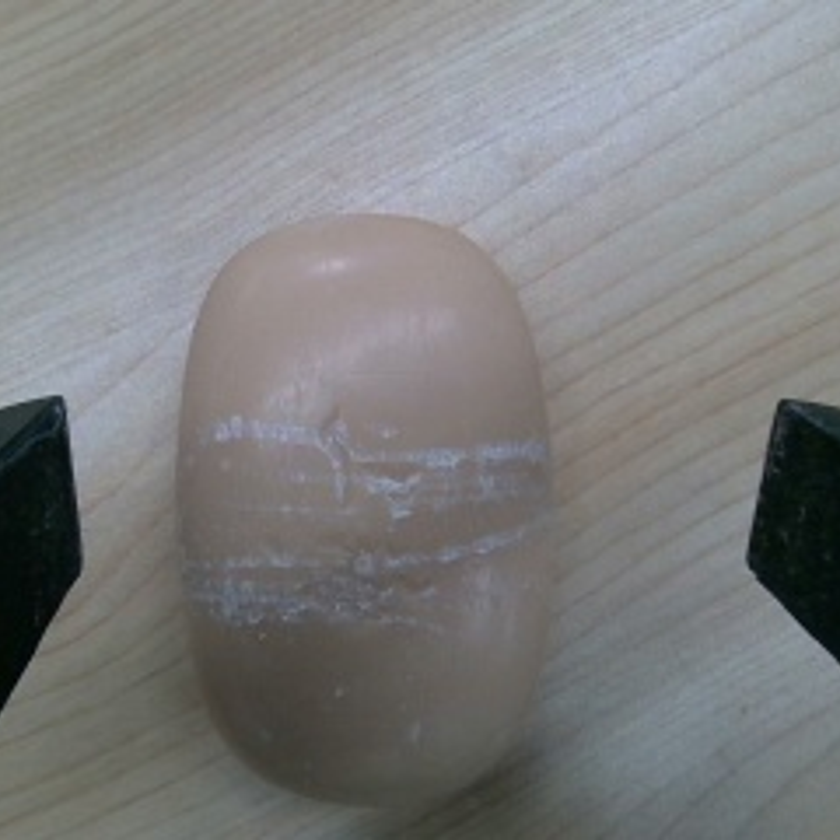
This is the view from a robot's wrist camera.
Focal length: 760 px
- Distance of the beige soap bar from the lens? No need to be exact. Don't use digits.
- eleven centimetres
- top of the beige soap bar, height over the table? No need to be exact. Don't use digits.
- three centimetres
